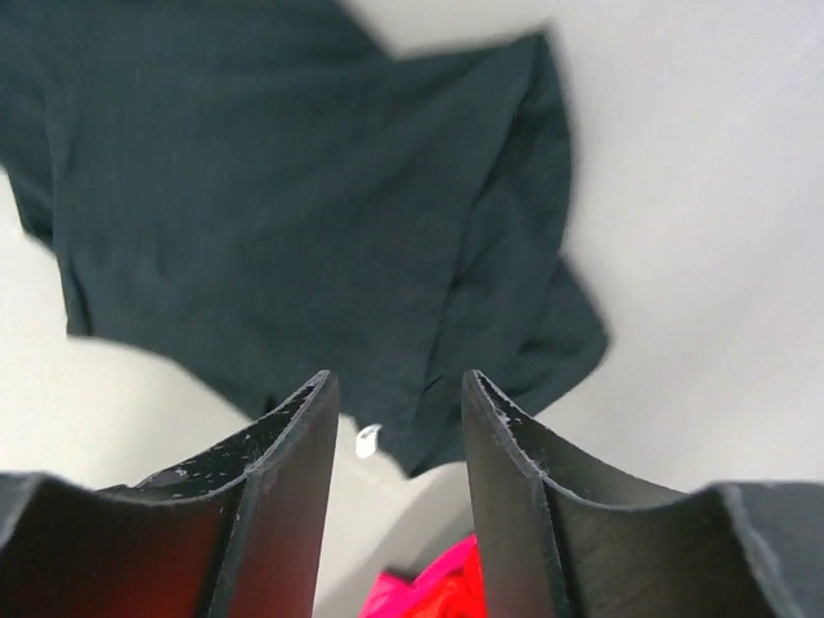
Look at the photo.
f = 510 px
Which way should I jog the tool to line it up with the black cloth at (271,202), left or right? left
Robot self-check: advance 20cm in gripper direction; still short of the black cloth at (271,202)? No
